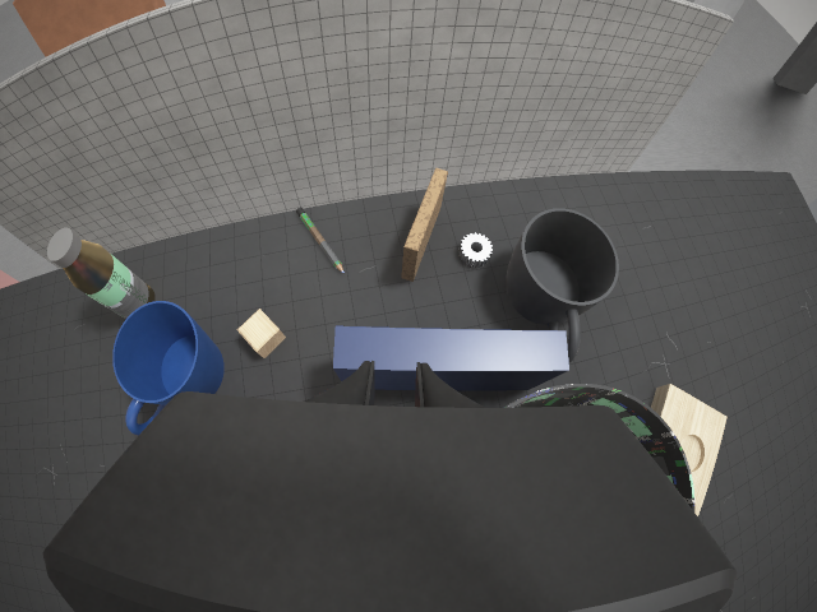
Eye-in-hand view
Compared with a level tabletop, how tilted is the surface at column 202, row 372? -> 85 deg
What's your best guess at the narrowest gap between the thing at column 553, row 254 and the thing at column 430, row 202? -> 0.079 meters
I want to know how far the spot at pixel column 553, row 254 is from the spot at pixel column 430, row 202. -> 0.147 meters
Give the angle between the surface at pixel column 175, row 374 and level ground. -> 0 deg
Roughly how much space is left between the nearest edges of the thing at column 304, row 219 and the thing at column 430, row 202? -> 0.055 meters
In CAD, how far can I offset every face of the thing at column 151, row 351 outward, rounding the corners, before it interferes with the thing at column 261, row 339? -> 0.025 meters
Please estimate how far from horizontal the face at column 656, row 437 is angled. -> 88 deg
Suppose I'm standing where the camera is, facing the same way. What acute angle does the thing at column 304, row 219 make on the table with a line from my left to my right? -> 54 deg
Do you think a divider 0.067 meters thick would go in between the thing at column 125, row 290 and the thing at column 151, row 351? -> no
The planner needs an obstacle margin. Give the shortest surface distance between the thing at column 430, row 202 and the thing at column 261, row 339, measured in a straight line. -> 0.123 meters
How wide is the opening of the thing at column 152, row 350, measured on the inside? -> 0.080 meters
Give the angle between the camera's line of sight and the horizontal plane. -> 70 deg
